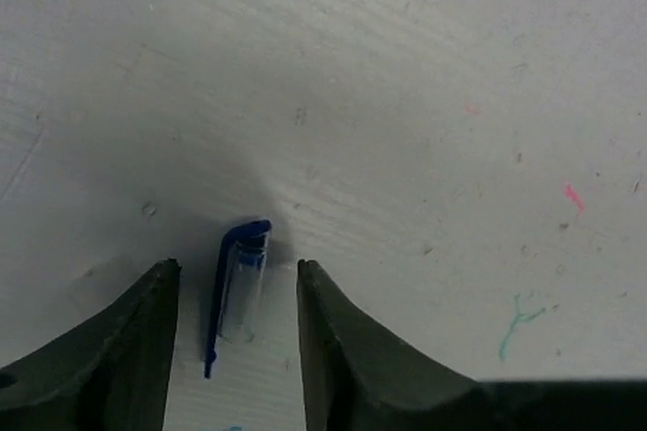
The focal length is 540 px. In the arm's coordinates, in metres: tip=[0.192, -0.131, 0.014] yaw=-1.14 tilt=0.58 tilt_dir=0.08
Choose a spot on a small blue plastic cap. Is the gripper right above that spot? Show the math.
Small blue plastic cap: pixel (235, 296)
Going straight down, the gripper lands at: (240, 267)
Gap right in the picture ≈ -0.001 m
Gap up in the picture ≈ -0.009 m
Picture right, in the arm's axes = (cos(yaw), sin(yaw)) = (cos(-1.14), sin(-1.14)) = (0.418, -0.909)
Picture up, in the arm's axes = (-sin(yaw), cos(yaw)) = (0.909, 0.418)
Move = gap right × picture right + gap up × picture up = -0.001 × (0.418, -0.909) + (-0.009) × (0.909, 0.418) = (-0.009, -0.003) m
Target = tip + move = (0.192, -0.131) + (-0.009, -0.003) = (0.183, -0.134) m
Length of the move = √((-0.009)² + (-0.003)²) = 0.009 m
Lined up (within 0.02 m)? 0.009 < 0.02, so yes
